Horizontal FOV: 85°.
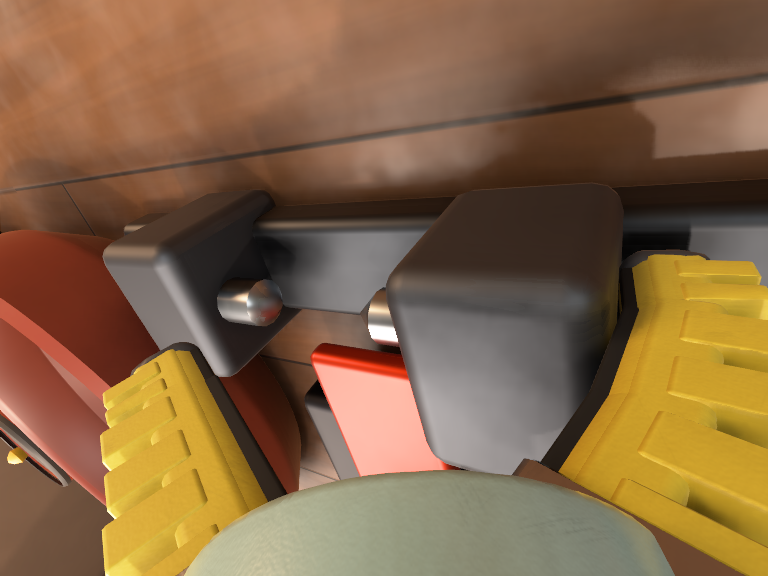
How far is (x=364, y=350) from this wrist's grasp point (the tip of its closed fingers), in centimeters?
3.6

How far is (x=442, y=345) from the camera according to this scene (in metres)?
0.099

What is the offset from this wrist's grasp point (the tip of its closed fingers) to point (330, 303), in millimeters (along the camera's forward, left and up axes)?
(80, 32, 8)

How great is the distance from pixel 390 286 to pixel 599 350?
46mm

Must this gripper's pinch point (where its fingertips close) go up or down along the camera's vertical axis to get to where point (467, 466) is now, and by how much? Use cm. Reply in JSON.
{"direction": "down", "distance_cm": 3.6}

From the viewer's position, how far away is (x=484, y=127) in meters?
0.146

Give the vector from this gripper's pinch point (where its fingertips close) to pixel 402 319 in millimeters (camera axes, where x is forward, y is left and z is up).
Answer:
(-17, 3, 8)

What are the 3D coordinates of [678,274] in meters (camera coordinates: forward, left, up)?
(0.088, -0.062, 0.003)

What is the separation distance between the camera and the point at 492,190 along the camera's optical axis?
12.7 cm

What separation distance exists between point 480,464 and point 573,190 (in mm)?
79

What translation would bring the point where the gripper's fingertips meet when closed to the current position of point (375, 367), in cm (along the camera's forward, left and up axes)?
(2.5, 1.0, -1.1)

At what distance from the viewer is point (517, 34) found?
126mm

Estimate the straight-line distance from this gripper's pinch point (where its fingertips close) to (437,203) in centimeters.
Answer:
6.3

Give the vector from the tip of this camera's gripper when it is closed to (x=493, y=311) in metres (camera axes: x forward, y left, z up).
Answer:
(-0.030, -0.015, 0.011)

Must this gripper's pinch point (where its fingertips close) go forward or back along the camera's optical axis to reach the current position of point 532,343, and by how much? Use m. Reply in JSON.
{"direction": "back", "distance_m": 0.031}

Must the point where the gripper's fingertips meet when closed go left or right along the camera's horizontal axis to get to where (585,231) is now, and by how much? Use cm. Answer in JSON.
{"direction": "right", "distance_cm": 3.7}

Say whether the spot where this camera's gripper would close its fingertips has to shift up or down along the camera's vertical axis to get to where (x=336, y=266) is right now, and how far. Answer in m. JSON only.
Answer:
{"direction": "up", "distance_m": 0.025}

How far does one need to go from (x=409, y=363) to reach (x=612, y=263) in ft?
0.172

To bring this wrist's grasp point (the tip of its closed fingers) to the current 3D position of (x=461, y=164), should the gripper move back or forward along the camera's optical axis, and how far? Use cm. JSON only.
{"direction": "forward", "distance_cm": 4.0}

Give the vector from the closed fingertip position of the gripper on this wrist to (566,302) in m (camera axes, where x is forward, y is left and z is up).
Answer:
(-0.038, -0.027, 0.013)
